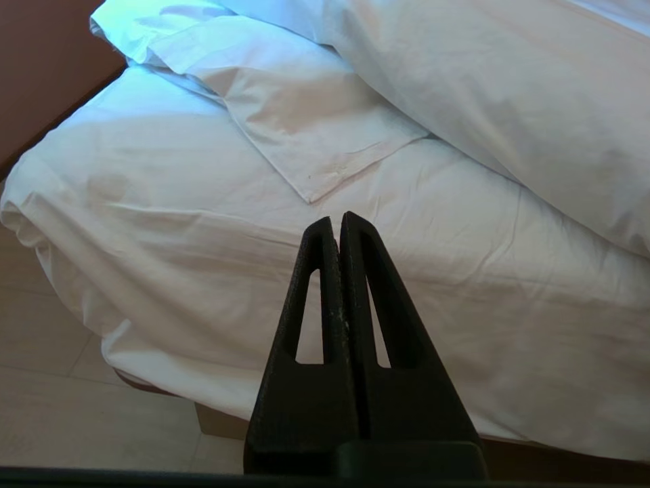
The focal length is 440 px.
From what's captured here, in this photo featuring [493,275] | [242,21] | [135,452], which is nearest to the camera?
[493,275]

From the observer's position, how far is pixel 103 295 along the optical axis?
517 millimetres

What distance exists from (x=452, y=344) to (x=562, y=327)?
104 millimetres

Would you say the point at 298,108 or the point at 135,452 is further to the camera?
the point at 135,452

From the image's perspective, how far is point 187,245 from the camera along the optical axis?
0.446 m

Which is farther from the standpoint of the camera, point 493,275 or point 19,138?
point 19,138

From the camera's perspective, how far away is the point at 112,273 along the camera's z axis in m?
0.462

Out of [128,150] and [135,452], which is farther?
[135,452]

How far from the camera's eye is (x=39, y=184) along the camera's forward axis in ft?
1.472

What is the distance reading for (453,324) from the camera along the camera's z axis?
0.453 meters

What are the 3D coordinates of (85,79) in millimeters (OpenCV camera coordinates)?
(-979, -671, 1746)

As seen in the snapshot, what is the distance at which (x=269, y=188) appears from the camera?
445mm

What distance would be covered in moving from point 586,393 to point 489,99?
1.044ft

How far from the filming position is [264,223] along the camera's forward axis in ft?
1.409

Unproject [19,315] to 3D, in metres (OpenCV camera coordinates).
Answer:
(-0.705, 0.165, 0.972)

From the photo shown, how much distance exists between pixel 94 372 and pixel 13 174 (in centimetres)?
55.6

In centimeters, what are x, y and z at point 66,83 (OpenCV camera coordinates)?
(-99.6, -61.9, 164.1)

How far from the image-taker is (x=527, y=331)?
0.442 metres

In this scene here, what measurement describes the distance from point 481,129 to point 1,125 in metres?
1.576

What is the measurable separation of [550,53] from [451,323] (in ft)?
0.879

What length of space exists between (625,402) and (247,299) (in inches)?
16.15

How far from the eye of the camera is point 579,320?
1.412 feet

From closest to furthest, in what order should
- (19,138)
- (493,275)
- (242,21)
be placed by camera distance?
(493,275) < (242,21) < (19,138)
